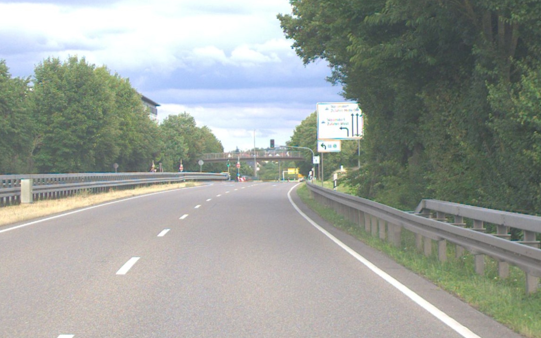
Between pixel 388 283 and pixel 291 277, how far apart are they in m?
1.60

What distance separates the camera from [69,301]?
1746 cm

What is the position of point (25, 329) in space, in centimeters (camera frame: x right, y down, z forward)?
(-220, 144, 1446)

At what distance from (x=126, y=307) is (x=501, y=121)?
17.6 meters

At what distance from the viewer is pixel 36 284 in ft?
64.5

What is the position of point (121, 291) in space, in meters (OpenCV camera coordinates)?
(-1.74, 1.43, 18.89)

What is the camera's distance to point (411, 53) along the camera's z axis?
113 ft

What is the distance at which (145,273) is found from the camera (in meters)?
21.8

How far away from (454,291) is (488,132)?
14903mm

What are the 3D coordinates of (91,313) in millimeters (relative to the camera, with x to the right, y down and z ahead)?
(-1795, 1435, 16133)

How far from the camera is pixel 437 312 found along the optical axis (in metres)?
16.5

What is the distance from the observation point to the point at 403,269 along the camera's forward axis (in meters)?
23.1

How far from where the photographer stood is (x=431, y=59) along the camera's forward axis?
1511 inches

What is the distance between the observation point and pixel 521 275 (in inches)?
816

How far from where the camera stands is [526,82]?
29480 mm

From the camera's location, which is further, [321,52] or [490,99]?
[321,52]

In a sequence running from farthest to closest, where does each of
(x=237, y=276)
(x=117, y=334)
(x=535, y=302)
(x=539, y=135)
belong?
(x=539, y=135), (x=237, y=276), (x=535, y=302), (x=117, y=334)

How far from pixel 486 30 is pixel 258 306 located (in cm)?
1694

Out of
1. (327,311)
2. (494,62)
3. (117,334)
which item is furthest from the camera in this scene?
(494,62)

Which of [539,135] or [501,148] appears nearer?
[539,135]

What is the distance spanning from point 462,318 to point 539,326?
134 centimetres

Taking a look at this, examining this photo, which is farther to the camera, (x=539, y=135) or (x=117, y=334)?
(x=539, y=135)

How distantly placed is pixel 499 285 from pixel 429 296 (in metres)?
1.08
